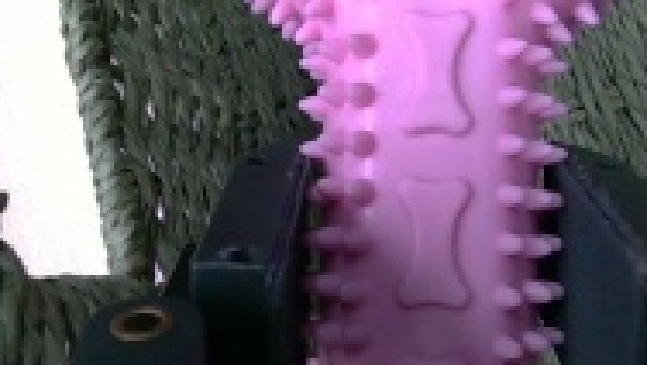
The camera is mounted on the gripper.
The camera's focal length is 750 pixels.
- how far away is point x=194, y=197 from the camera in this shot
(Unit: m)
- Its depth is about 0.154 m.
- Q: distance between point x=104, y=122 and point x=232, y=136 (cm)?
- I get 5.8 cm.
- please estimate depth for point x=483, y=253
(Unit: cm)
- Somewhere near 7.6 cm.
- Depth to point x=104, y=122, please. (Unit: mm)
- Looks like 130 mm.
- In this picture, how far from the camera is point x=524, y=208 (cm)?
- 7.8 cm from the camera.
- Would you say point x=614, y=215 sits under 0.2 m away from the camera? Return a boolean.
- true
